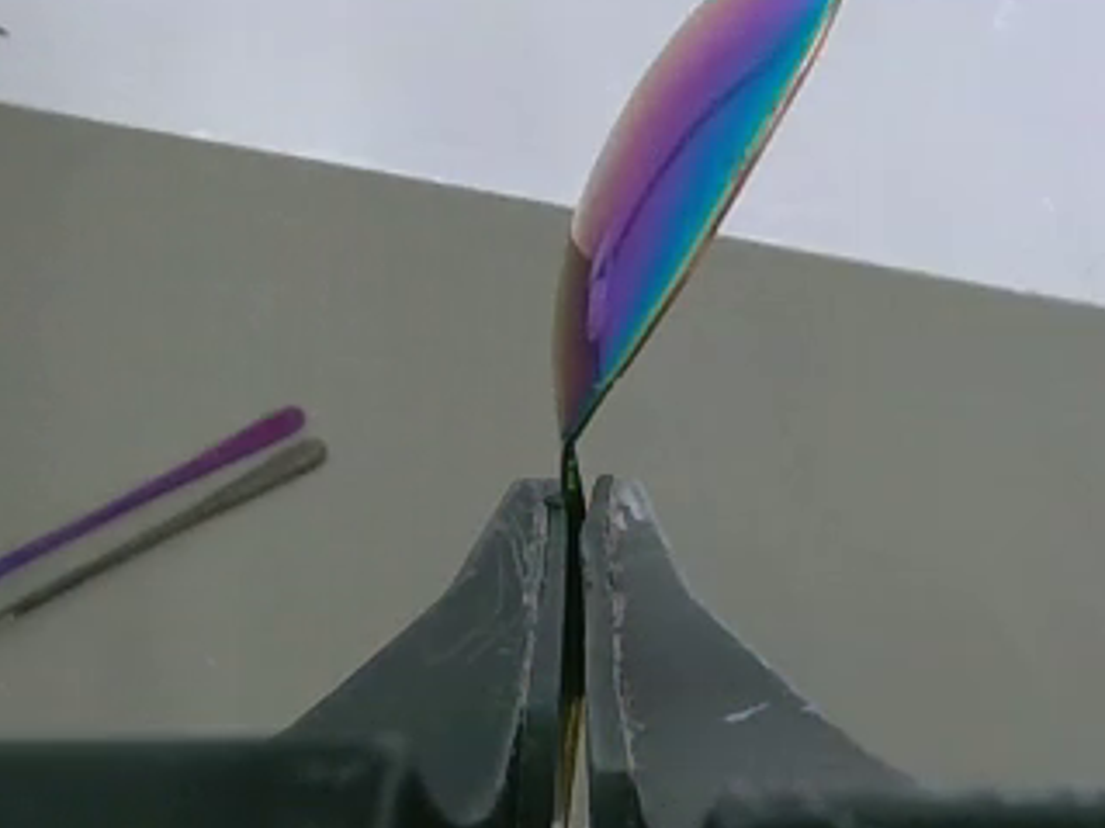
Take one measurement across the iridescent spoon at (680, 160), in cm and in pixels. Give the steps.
True span ≈ 1.3 cm
Endpoints: (619, 123), (735, 193)
Apparent span = √((735 - 619)² + (193 - 123)²) = 135 px
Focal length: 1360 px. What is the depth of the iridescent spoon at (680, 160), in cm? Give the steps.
Distance from the camera = focal length · true span / apparent span = 1360 · 1.3 / 135 = 13.1 cm
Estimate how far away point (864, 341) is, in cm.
70.9
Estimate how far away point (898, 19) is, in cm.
63.0
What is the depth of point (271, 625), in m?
0.473
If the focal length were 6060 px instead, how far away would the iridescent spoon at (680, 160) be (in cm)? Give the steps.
Distance from the camera = focal length · true span / apparent span = 6060 · 1.3 / 135 = 58.4 cm
